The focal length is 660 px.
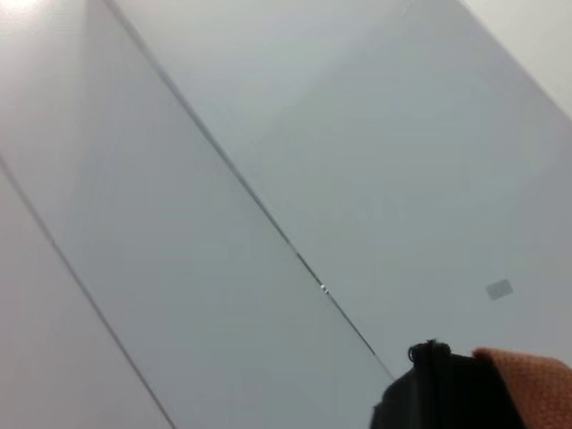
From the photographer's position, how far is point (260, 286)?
94.0 cm

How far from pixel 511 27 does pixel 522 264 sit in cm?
123.3

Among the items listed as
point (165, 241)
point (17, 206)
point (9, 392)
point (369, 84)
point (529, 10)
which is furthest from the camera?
point (529, 10)

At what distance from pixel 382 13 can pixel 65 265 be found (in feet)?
2.043

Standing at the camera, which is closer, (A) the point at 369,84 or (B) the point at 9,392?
(B) the point at 9,392

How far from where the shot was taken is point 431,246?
989 millimetres

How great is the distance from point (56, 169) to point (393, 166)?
19.39 inches

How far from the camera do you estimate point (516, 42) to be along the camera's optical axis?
195.6 centimetres

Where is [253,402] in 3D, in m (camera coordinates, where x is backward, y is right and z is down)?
(-0.764, -0.038, 0.220)

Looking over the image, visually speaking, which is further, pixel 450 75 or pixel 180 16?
pixel 180 16

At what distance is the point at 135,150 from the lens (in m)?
0.982

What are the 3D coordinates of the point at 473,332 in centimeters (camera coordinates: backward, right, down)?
(-96.2, 26.8, 17.0)

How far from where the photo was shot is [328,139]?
1059 mm

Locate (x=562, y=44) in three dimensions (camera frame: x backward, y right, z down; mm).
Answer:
(-1906, 770, -473)

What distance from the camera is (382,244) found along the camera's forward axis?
101.9cm

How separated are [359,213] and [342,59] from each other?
24.5 centimetres

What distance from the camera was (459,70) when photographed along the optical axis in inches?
38.78

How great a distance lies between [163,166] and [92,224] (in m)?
0.248

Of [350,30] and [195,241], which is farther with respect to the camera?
[350,30]

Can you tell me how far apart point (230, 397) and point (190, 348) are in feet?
0.235

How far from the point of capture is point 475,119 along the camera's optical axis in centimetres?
97.2

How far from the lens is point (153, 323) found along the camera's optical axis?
736mm

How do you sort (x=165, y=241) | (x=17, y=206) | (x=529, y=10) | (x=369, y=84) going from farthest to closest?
(x=529, y=10), (x=369, y=84), (x=165, y=241), (x=17, y=206)
